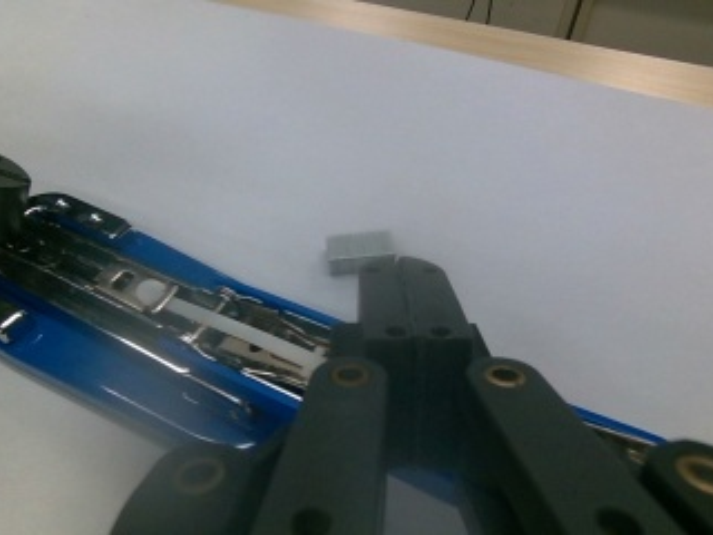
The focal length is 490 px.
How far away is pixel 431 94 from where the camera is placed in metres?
0.255

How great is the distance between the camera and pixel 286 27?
12.24 inches

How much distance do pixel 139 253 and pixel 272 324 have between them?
0.059 metres

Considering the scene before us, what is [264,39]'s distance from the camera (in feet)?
0.983

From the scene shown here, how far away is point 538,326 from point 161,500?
0.135m

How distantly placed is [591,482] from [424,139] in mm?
198

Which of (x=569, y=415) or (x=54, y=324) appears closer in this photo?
(x=569, y=415)

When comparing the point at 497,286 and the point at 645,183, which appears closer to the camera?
the point at 497,286

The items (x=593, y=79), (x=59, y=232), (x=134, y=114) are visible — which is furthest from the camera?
(x=593, y=79)

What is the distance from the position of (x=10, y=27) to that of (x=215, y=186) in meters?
0.235

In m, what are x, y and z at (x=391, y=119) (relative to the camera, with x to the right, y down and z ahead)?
(0.017, -0.073, 0.240)

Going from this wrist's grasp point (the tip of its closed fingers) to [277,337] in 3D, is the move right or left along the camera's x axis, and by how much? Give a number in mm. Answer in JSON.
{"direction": "left", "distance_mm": 30}

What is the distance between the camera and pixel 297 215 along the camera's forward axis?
0.194 m

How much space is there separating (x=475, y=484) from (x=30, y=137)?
257 mm

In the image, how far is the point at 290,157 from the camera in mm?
220

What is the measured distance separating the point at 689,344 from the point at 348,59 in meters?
0.223

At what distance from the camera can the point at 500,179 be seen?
20.8 cm

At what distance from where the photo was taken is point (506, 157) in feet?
0.718

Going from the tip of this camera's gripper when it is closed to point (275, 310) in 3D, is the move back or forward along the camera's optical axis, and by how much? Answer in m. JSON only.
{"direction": "forward", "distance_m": 0.030}

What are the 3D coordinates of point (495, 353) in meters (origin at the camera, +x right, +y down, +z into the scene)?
(0.043, 0.027, 0.152)

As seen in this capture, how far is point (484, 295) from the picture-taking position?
0.549ft

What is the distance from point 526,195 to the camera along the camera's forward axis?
202mm

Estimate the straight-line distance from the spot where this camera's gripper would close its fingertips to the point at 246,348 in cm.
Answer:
4.7

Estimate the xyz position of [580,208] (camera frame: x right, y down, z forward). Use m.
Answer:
(0.091, -0.024, 0.196)

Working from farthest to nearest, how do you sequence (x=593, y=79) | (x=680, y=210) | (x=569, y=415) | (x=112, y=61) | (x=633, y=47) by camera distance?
(x=633, y=47)
(x=593, y=79)
(x=112, y=61)
(x=680, y=210)
(x=569, y=415)

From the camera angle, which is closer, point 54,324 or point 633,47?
point 54,324

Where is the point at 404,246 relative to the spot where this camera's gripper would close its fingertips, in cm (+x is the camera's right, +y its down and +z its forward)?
(1.0, -1.4, 7.1)
